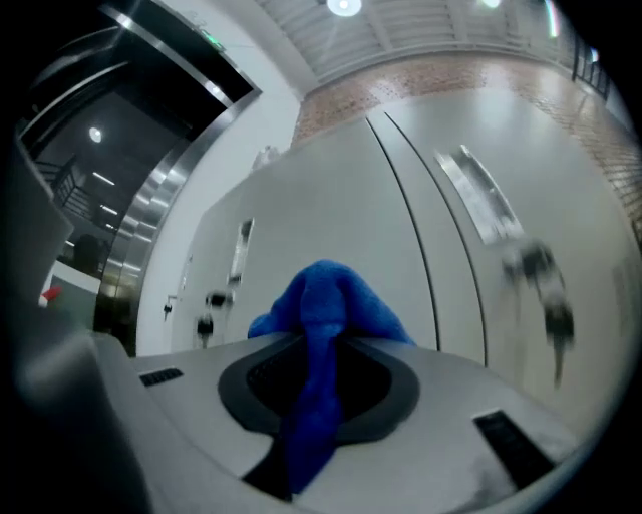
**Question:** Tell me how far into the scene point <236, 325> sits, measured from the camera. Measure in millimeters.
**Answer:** 162

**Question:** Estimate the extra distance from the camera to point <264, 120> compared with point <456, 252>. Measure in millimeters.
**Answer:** 868

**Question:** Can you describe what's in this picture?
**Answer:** A wide-angle view shows a gripper holding a blue cloth in front of pale grey cabinets with metal handles and keys hanging from their locks, with a brick wall and a shiny metal-framed doorway beyond.

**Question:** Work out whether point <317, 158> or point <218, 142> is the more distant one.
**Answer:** point <218, 142>

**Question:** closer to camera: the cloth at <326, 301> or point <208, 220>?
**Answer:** cloth at <326, 301>

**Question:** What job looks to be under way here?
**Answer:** Probably wiping a cabinet with a cloth

